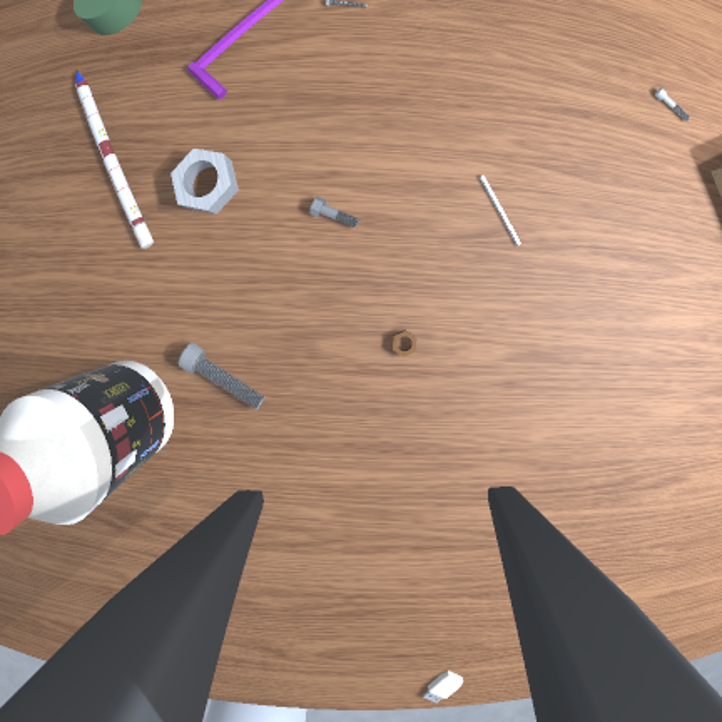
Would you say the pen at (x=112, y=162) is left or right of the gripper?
left

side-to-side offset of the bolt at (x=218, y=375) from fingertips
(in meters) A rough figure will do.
left: 0.09 meters

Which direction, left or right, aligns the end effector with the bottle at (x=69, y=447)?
left

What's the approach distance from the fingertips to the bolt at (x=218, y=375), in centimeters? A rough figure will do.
about 12 centimeters

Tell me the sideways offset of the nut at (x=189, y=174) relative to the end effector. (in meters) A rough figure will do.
left: 0.11 meters

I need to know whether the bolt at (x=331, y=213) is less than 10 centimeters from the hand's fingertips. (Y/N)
N

